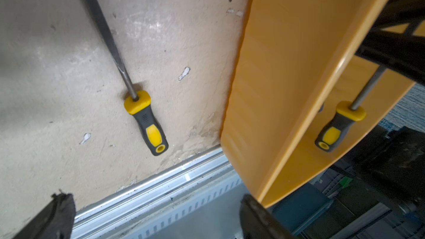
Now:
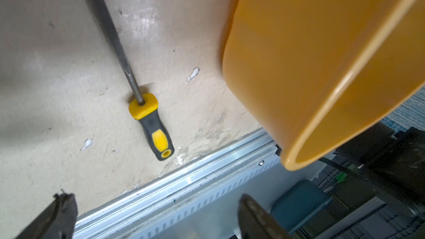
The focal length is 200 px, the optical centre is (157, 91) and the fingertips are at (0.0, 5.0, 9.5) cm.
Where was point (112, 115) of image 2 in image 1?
[108, 111]
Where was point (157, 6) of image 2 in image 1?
[147, 10]
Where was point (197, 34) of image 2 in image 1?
[186, 36]
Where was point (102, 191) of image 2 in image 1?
[100, 186]
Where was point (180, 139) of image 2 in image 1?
[174, 136]
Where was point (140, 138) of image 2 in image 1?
[135, 134]
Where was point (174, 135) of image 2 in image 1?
[169, 132]
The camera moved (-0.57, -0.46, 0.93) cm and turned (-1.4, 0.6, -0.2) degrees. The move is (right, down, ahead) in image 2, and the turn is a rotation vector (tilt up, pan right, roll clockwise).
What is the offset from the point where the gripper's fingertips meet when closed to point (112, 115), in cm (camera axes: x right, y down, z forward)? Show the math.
In image 1: (108, 111)
Lens distortion: small
Corrected for the turn = (108, 111) rotated by (1.4, -0.6, 0.2) degrees = (106, 106)
Disparity in y = 106 - 115 = -9 px, too small to triangulate
Estimated depth ≈ 11.7 cm
Right of the camera = (x - centre x) · depth / focal length = (112 - 157) · 11.7 / 200 = -2.6 cm
Down from the camera = (y - centre y) · depth / focal length = (115 - 91) · 11.7 / 200 = 1.4 cm
From the fingertips = (right, down, depth) - fingertips = (-2.6, 1.4, 11.7) - (0.0, 5.0, 9.5) = (-2.6, -3.6, 2.2) cm
Would the fingertips close on that exact spot? no
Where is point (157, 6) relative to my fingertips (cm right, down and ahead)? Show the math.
In image 1: (147, 10)
Lens distortion: small
Corrected for the turn = (147, 10) rotated by (1.4, -0.6, 0.2) degrees = (145, 4)
Disparity in x = 145 - 157 = -12 px
Pixels from centre = 145 - 157 = -12 px
Depth = (focal length · move right - pixels from centre · move ahead) / disparity = (200 · (-0.57) - (-12) · 0.93) / (-12) = (-114 - (-11.16)) / (-12) = -102.84 / (-12) = 8.6 cm
Right of the camera ≈ 0.0 cm
Down from the camera ≈ -3.4 cm
From the fingertips = (right, down, depth) - fingertips = (0.0, -3.4, 8.6) - (0.0, 5.0, 9.5) = (0.0, -8.4, -0.9) cm
Would the fingertips close on that exact spot? no
